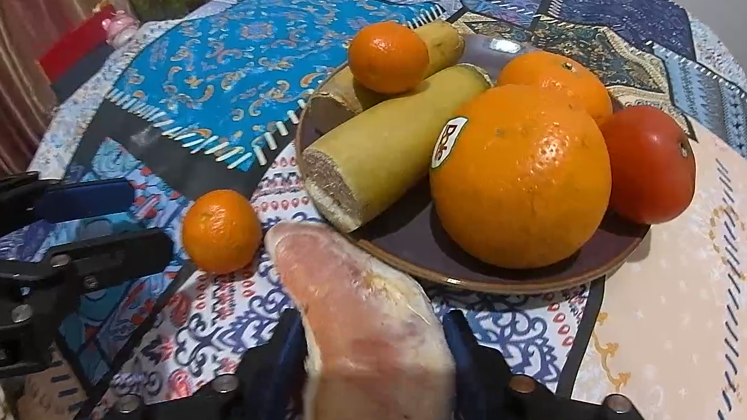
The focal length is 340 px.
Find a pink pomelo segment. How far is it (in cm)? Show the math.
Position in the image: (369, 344)
Edges: (307, 355), (442, 328)
Size in the image = √((442 - 307)² + (355 - 328)²) = 138 px
Physical size ≈ 4.4 cm
Depth = focal length · physical size / size in the image = 340 · 4.4 / 138 = 10.8 cm
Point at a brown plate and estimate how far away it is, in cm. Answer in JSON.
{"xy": [539, 279], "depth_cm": 10.9}
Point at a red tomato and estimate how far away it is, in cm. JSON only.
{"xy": [650, 163], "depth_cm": 9.2}
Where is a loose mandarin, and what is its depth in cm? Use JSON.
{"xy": [222, 230], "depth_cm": 12.9}
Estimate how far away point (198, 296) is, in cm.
14.0
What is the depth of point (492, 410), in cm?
6.9
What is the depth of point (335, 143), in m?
0.11
